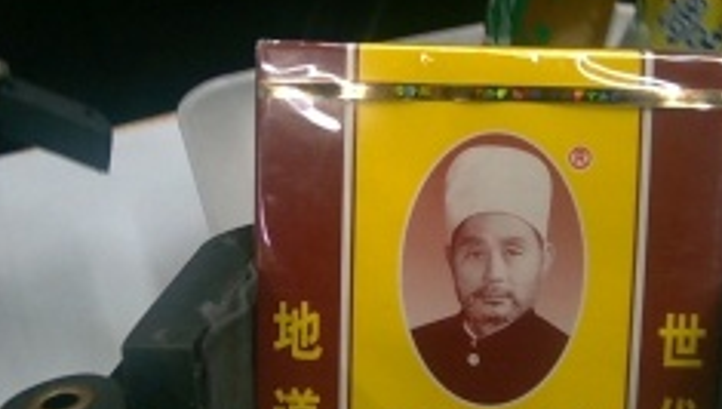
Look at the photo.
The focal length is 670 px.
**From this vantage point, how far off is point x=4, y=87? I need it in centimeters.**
About 24.3 cm

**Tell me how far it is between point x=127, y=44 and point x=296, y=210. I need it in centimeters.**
About 119.7 cm

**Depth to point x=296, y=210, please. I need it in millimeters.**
About 81 mm

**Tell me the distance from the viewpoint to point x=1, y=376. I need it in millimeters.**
About 288 mm

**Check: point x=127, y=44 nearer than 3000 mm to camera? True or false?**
True

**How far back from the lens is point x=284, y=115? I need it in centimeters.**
About 8.0 cm

